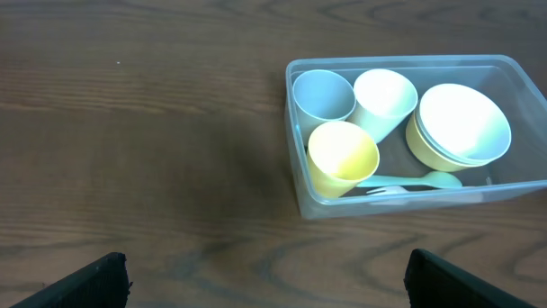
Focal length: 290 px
The side of the gripper that the container @ (494, 187) is on is the right.
The side of the gripper that the white bowl @ (463, 124) is on is the right.
Along the gripper's pointing direction, the white bowl @ (463, 124) lies ahead of the fingertips by 0.320 m.
